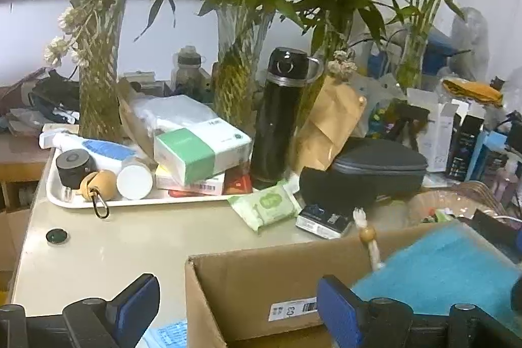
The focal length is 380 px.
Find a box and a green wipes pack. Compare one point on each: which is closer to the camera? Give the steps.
Box: pixel (242, 284), depth: about 25.0 cm
Green wipes pack: pixel (268, 205), depth: about 56.3 cm
Depths: 25.0 < 56.3
Closer: box
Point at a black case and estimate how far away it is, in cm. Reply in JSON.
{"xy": [379, 162], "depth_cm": 63.2}
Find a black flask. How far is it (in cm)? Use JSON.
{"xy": [280, 111], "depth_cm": 58.4}
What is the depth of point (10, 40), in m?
0.957
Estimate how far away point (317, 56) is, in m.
0.759
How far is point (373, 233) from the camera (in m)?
0.271
